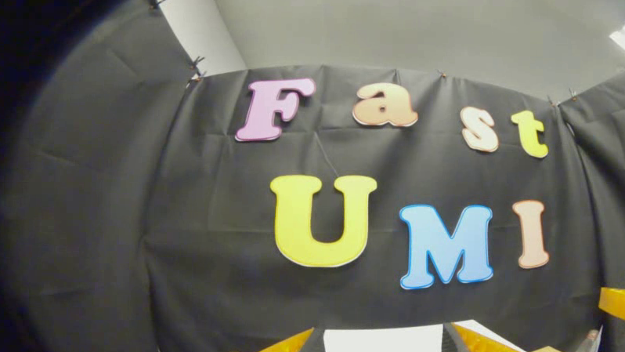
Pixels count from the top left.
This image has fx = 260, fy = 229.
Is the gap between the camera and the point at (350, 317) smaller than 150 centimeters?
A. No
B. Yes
B
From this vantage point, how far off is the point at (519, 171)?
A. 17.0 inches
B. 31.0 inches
B
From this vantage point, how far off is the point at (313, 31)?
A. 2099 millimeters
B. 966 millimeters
A
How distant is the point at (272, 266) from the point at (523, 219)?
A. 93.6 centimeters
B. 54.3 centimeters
A
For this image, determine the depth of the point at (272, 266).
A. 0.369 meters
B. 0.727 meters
B
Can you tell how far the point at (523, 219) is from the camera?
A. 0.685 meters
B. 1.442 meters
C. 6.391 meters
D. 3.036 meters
A
